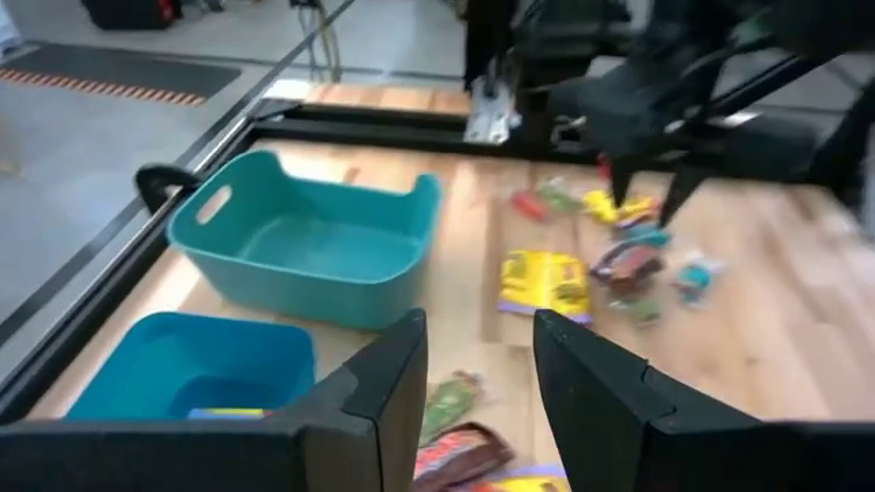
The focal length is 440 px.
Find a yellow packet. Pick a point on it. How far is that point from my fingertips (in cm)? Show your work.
Where the fingertips would meet: pixel (482, 327), depth ≈ 11.0 cm
Yellow packet: pixel (542, 275), depth ≈ 41.3 cm
Ahead = object depth − fingertip depth = 41.3 − 11.0 = 30.3 cm
Right of the fingertips ≈ 8.4 cm
Down from the fingertips ≈ 0.4 cm
Straight-line distance = √(ahead² + right² + down²) = √(30.3² + 8.4² + 0.4²) = 31.4 cm
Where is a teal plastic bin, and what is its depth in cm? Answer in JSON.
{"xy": [308, 250], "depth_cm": 43.3}
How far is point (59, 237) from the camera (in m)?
1.677
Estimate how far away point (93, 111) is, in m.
2.389
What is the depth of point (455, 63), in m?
2.834
